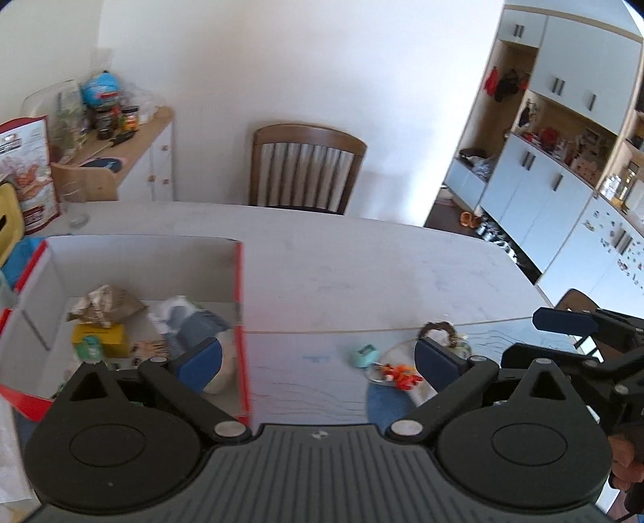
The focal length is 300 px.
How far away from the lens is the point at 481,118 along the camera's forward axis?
8.329 ft

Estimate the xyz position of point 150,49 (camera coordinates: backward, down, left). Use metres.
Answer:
(-0.750, -0.795, 0.612)

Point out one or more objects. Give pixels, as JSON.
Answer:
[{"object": "red box", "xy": [237, 322]}]

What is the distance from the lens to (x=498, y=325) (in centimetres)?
49.4

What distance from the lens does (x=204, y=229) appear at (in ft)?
1.698

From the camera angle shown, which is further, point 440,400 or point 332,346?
point 332,346

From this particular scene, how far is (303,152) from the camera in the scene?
113.8cm

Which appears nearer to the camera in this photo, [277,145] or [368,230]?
[368,230]

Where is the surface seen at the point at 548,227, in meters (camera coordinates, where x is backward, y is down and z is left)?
(-1.782, -0.305, -1.739)

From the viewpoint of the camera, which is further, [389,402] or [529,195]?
[529,195]

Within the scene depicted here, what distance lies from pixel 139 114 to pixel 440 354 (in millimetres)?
1084

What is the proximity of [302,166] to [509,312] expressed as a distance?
0.939m

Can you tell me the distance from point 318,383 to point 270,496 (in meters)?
0.323

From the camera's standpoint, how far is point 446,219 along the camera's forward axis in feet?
8.391

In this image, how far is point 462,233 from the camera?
7.920 ft

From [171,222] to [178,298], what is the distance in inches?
10.26

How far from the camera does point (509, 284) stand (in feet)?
1.996

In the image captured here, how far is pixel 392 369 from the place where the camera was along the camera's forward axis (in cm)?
37.0
